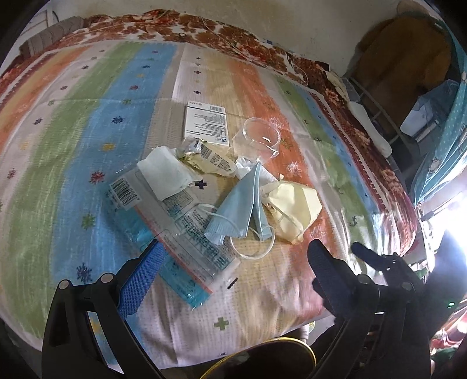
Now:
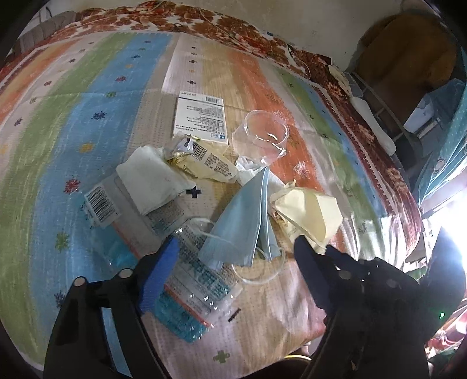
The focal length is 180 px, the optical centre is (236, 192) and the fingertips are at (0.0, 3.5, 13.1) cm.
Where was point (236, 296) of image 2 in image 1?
[234, 268]
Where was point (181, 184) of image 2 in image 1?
[191, 177]
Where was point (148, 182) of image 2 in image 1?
[164, 175]
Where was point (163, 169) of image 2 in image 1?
[176, 165]
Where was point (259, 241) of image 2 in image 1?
[254, 225]
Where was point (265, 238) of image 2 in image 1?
[258, 221]
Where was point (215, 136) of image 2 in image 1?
[219, 140]
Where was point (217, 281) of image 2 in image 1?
[219, 255]
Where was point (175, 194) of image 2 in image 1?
[186, 185]
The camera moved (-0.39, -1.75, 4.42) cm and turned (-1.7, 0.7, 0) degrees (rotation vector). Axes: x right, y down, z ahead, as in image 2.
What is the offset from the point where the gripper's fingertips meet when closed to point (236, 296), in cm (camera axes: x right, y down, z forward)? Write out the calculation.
Match in image 1: (234, 268)
Lens distortion: too large to triangulate
Depth by eye ≈ 15.1 cm
Right of the camera ≈ 0.0 cm
Down from the camera ≈ 9.9 cm
From the fingertips = (right, down, depth) − fingertips = (0.0, 9.9, 15.1) − (0.0, 3.5, 13.1) = (0.0, 6.4, 2.0) cm
Between the fingers? no
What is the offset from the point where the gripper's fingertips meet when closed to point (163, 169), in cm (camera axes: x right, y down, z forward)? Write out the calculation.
Match in image 1: (176, 165)
Lens distortion: too large to triangulate
Depth by eye ≈ 16.7 cm
Right of the camera ≈ -7.3 cm
Down from the camera ≈ -2.4 cm
From the fingertips = (right, down, depth) − fingertips = (-7.3, -2.4, 16.7) − (0.0, 3.5, 13.1) = (-7.3, -5.9, 3.6) cm
Between the fingers? no
